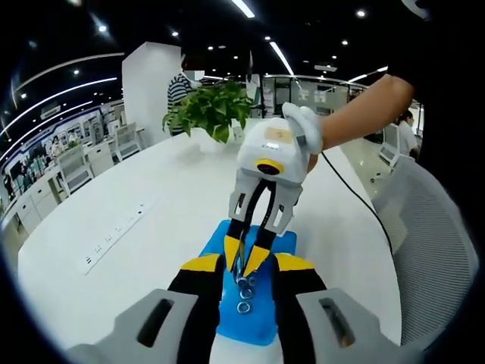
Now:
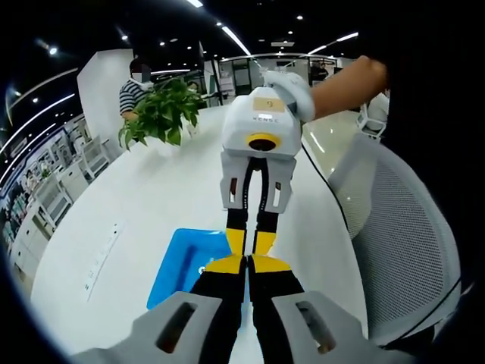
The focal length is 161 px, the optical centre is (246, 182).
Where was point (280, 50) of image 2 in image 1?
[323, 74]
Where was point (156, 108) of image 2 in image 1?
[208, 101]
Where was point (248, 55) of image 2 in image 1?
[291, 75]
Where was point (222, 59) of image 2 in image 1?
[265, 75]
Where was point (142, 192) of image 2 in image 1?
[177, 180]
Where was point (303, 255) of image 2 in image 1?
[350, 266]
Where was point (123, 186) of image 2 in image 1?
[156, 170]
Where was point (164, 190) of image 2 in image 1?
[203, 182]
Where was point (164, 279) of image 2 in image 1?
hidden
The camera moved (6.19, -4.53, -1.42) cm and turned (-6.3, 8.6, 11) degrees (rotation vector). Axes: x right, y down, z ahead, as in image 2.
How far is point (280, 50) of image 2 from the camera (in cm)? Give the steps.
In image 1: (323, 74)
Lens distortion: too large to triangulate
Depth ≈ 434.0 cm
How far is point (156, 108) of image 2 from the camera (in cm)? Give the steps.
In image 1: (208, 101)
Lens distortion: too large to triangulate
Depth ≈ 50.9 cm
